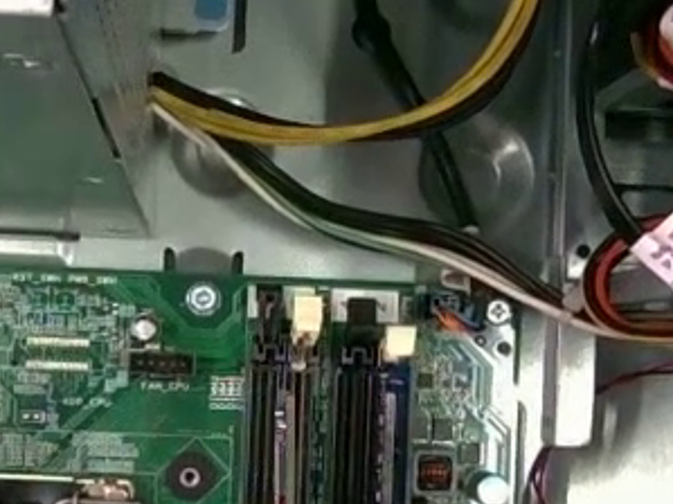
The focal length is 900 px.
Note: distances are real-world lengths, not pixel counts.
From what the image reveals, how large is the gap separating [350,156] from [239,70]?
0.036m

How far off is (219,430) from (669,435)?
123mm

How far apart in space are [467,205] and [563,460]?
72 mm

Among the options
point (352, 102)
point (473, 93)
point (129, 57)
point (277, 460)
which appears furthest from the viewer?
point (352, 102)

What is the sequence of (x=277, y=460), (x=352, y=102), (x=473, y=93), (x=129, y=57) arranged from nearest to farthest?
(x=129, y=57) → (x=473, y=93) → (x=277, y=460) → (x=352, y=102)

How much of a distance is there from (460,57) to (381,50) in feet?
0.070

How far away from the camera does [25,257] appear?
213 millimetres

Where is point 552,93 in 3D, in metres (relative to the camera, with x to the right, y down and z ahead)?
(0.055, -0.040, 0.246)

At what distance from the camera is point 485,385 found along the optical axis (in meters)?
0.224

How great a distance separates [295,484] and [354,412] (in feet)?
0.073

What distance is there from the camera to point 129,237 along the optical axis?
0.218 m

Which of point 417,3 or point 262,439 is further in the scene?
point 417,3

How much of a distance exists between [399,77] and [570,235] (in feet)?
0.195

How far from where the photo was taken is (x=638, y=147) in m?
0.243

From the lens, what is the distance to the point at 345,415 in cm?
21.0

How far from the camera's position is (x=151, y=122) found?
0.206m

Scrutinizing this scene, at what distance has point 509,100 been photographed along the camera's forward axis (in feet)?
0.800

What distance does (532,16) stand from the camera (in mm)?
175

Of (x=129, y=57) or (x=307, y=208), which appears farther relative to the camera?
(x=307, y=208)

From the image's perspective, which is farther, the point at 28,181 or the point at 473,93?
the point at 473,93

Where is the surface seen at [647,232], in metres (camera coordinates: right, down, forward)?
(0.055, -0.003, 0.168)

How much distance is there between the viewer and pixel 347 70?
0.239m

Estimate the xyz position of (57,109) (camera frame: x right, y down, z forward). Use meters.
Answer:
(-0.033, -0.017, 0.105)
